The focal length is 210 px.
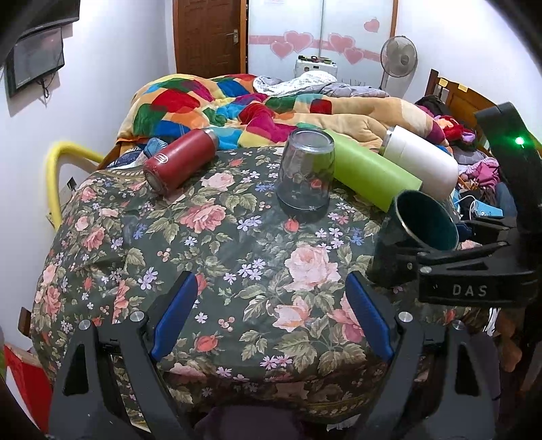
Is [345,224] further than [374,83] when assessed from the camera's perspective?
No

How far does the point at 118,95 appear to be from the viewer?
1147 millimetres

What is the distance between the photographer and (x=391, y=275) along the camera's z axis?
0.155 meters

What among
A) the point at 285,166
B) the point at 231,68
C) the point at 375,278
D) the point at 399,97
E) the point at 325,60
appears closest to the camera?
the point at 375,278

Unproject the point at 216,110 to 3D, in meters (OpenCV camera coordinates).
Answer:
(-0.219, -0.424, 0.721)

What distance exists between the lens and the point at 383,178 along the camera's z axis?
0.754 ft

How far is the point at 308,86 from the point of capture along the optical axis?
78.0cm

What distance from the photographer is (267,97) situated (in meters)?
0.761

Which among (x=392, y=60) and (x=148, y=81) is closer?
(x=392, y=60)

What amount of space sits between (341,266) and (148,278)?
0.699ft

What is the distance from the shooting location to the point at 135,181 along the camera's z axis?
47.2cm

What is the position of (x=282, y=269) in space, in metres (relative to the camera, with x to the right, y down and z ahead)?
(0.011, 0.053, 0.210)

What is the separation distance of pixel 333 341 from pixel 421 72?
2.132m

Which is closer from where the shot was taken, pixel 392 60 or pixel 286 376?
pixel 286 376

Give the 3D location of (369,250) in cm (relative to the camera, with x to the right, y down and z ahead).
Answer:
(11.5, 3.8, 22.4)

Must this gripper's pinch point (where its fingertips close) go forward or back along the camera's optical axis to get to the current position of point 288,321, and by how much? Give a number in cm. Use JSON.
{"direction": "forward", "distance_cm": 4.5}

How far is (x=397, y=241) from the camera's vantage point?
0.138 metres

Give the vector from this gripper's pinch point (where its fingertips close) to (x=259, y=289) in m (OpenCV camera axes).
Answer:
(-0.012, 0.035, 0.065)

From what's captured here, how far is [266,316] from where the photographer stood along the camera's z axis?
7.00 inches

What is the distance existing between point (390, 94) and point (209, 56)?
2211 millimetres

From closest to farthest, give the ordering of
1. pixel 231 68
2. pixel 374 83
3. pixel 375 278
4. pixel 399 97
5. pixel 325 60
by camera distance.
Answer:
pixel 375 278
pixel 325 60
pixel 399 97
pixel 374 83
pixel 231 68

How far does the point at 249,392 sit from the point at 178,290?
0.262 meters

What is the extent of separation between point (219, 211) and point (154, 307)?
7.64 inches

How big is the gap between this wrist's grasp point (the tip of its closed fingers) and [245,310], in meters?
0.077

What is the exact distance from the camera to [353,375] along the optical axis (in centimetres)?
23.1

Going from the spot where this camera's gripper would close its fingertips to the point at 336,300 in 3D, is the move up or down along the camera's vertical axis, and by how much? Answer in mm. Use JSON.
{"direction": "down", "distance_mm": 47}

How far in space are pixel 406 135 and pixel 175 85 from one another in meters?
0.806
